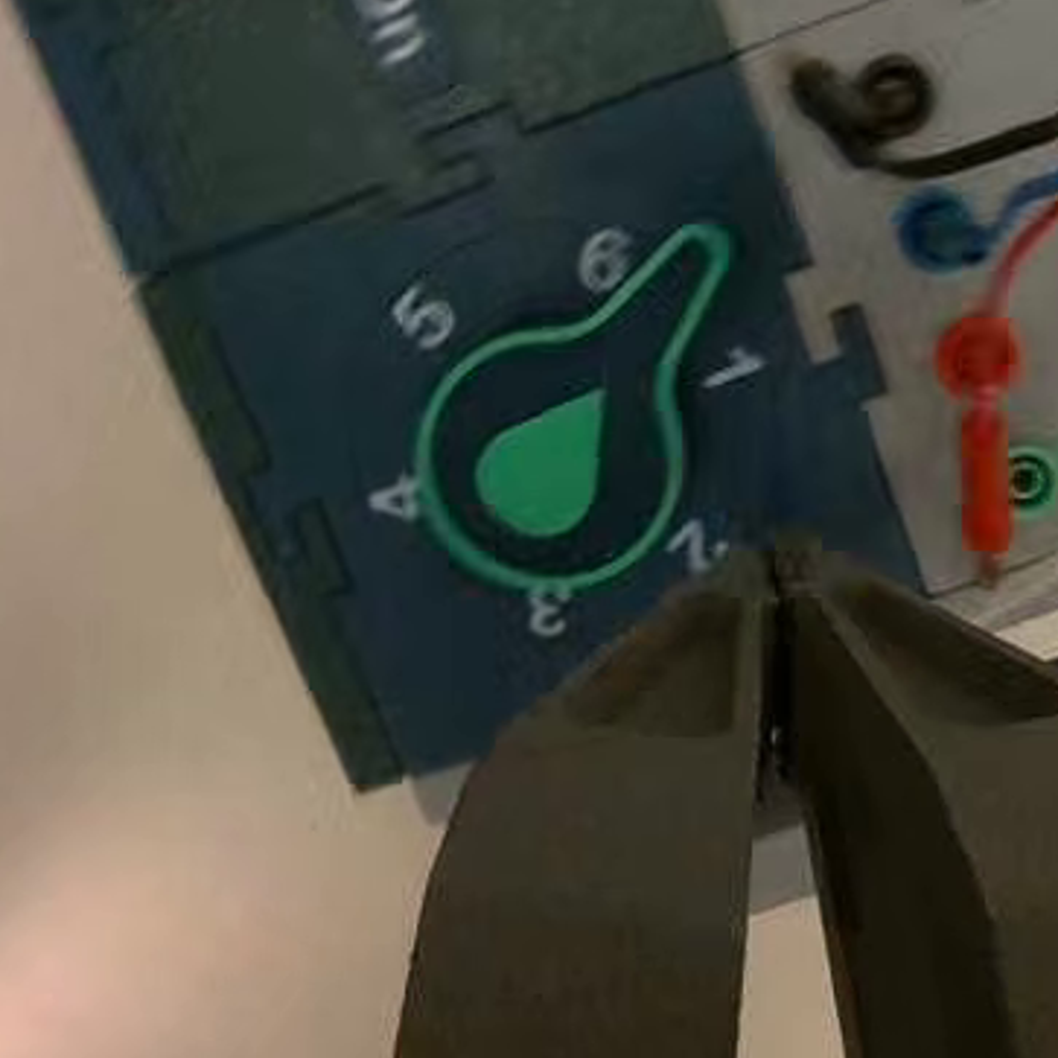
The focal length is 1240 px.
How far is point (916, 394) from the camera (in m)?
0.212
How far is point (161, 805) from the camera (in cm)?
31.9
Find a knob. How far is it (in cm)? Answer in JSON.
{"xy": [563, 441], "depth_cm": 19.2}
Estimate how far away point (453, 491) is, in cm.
19.4
